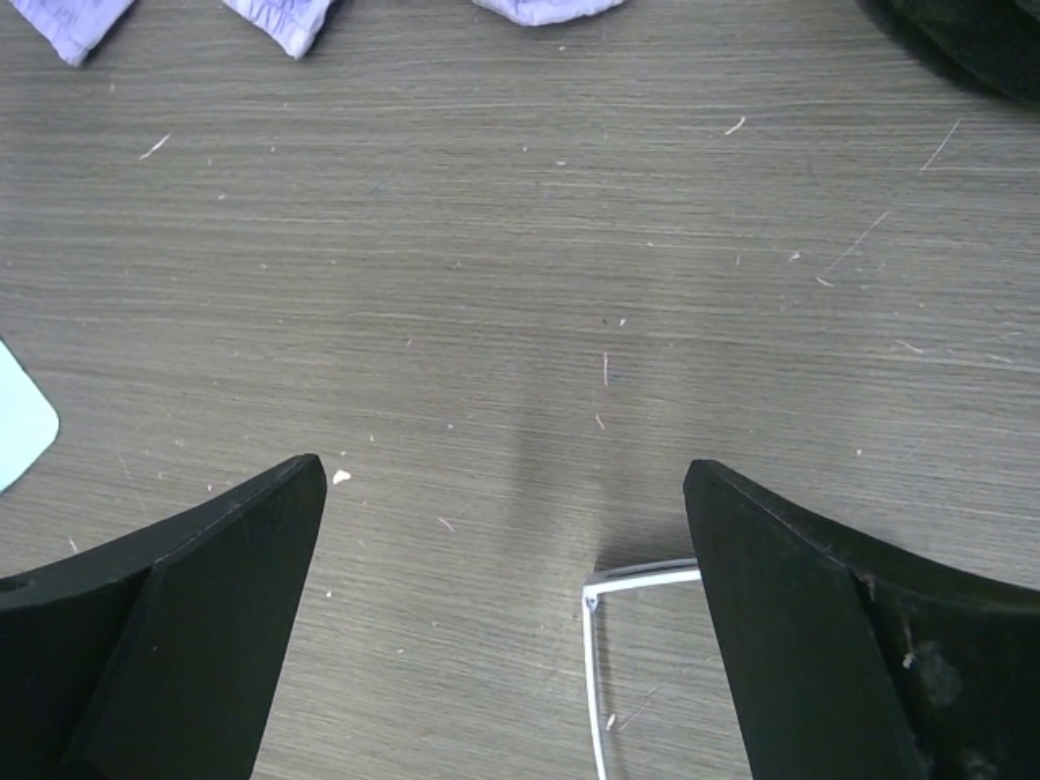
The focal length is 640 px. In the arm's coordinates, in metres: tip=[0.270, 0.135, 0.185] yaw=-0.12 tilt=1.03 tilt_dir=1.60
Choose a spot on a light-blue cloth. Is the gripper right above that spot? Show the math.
Light-blue cloth: at (26, 415)
Going straight down, the gripper lands at: (587, 479)
Gap right in the image ≈ -0.349 m
Gap up in the image ≈ 0.039 m
Image right, in the arm's axes = (cos(yaw), sin(yaw)) = (cos(-0.12), sin(-0.12)) = (0.993, -0.120)
Image up, in the arm's axes = (-sin(yaw), cos(yaw)) = (0.120, 0.993)
Move = gap right * image right + gap up * image up = -0.349 * (0.993, -0.120) + 0.039 * (0.120, 0.993) = (-0.342, 0.081) m
Target = tip + move = (0.270, 0.135) + (-0.342, 0.081) = (-0.072, 0.216) m
Distance to move = sqrt((-0.342)^2 + 0.081^2) = 0.351 m
Lined up (within 0.02 m)? 0.351 >= 0.02, so no
